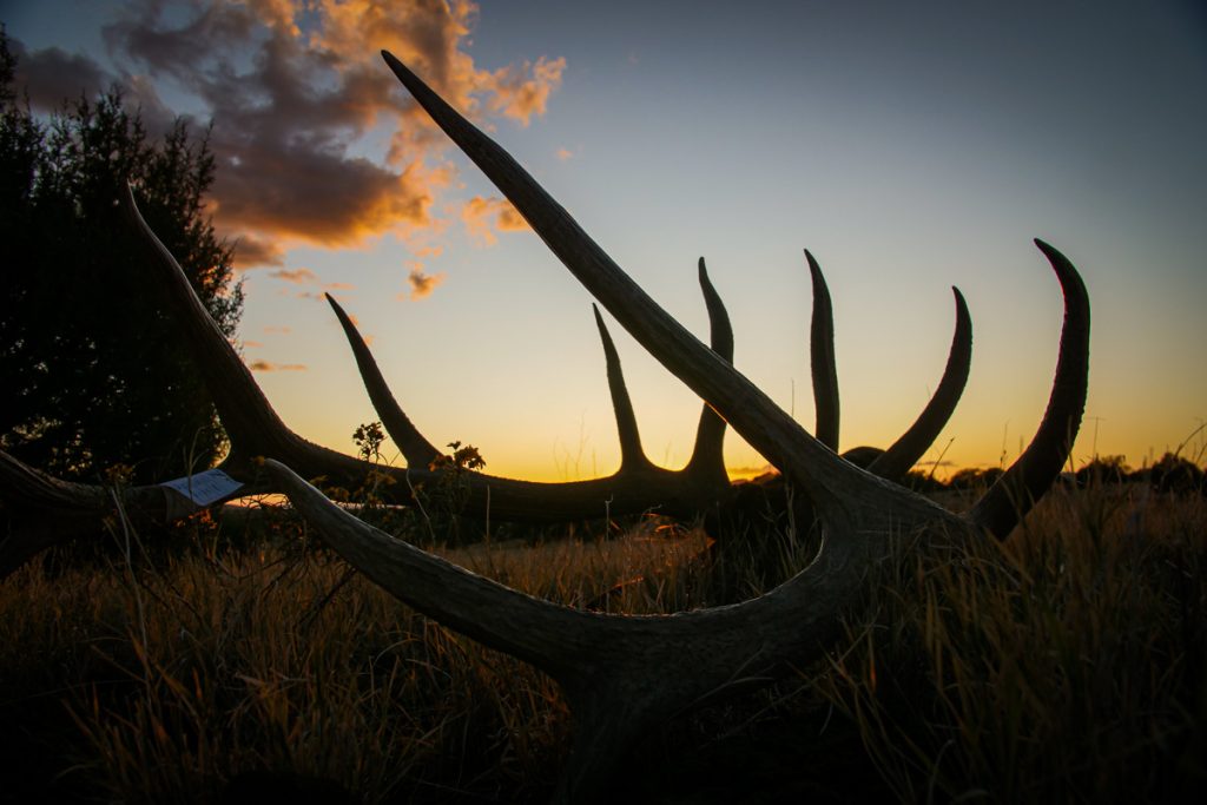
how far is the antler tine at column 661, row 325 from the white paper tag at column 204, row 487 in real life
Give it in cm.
About 46.9 centimeters apart.
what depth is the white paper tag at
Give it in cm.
The camera is 73.9 centimeters from the white paper tag.
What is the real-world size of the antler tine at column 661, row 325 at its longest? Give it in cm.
Best guess, 42.1 centimeters.
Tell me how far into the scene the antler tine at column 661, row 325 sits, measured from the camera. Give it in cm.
Maybe 51.3 centimeters.
